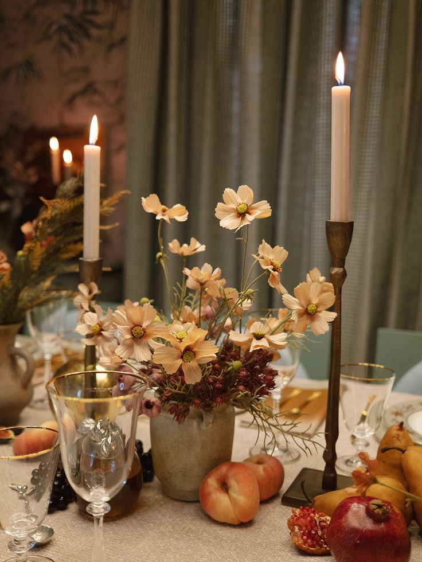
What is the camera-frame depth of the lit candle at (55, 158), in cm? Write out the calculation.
Edges: (53, 136), (57, 184)
Real size parallel to the image plane ≈ 25.8 cm
Size in the image = √((57 − 53)² + (184 − 136)²) = 48 px
Focal length ≈ 590 px
Distance = focal length × real size / size in the image = 590 × 25.8 / 48 = 317.1 cm
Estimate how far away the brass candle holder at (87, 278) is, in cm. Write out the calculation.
Edges: (90, 260), (86, 369)
Real size parallel to the image plane ≈ 17.2 cm
Size in the image = √((90 − 86)² + (369 − 260)²) = 109 px
Distance = focal length × real size / size in the image = 590 × 17.2 / 109 = 93.1 cm
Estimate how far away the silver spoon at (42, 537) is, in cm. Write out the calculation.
Edges: (50, 526), (35, 546)
Real size parallel to the image plane ≈ 3.0 cm
Size in the image = √((50 − 35)² + (546 − 526)²) = 25 px
Distance = focal length × real size / size in the image = 590 × 3.0 / 25 = 70.8 cm
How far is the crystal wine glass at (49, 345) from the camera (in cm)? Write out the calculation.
Edges: (51, 300), (45, 408)
Real size parallel to the image plane ≈ 22.5 cm
Size in the image = √((51 − 45)² + (408 − 300)²) = 108 px
Distance = focal length × real size / size in the image = 590 × 22.5 / 108 = 122.9 cm
